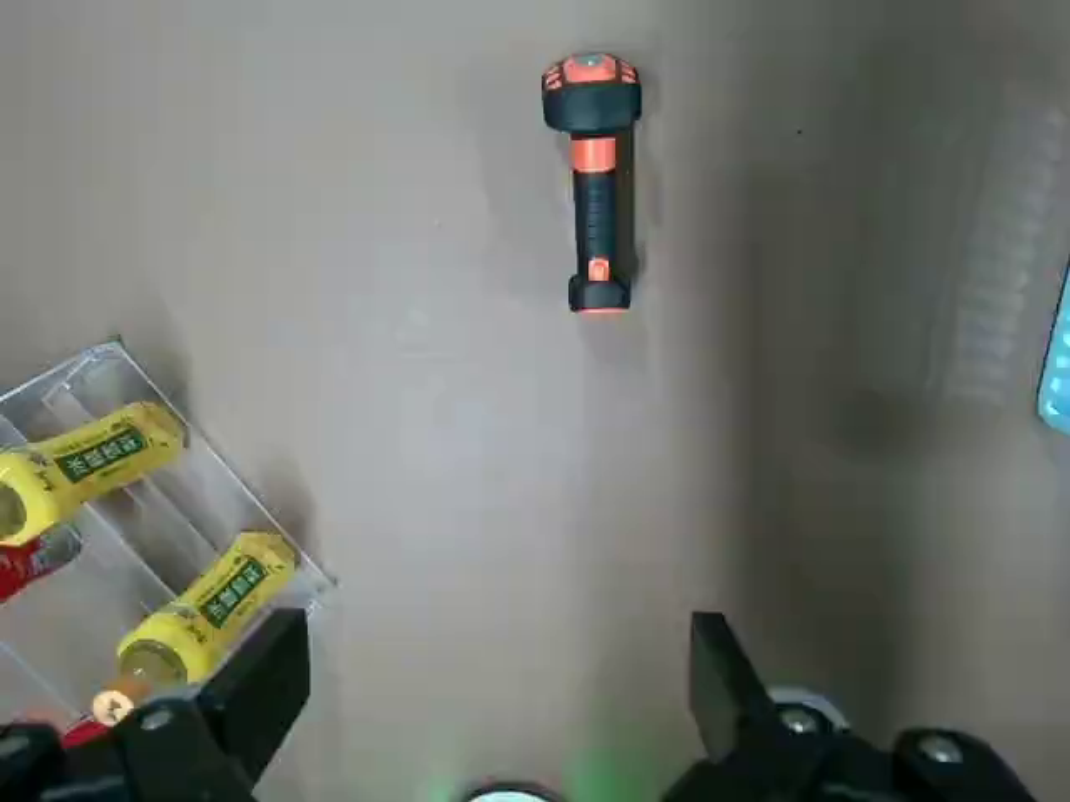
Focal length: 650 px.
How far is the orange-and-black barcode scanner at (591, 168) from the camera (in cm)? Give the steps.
Actual span ≈ 18.1 cm
Edges: (591, 54), (591, 311)
Span in pixels = 311 - 54 = 257 px
Distance = focal length * actual span / span in pixels = 650 * 18.1 / 257 = 45.8 cm
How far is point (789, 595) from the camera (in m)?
0.610
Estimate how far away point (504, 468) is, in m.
0.596
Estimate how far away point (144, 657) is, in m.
0.467
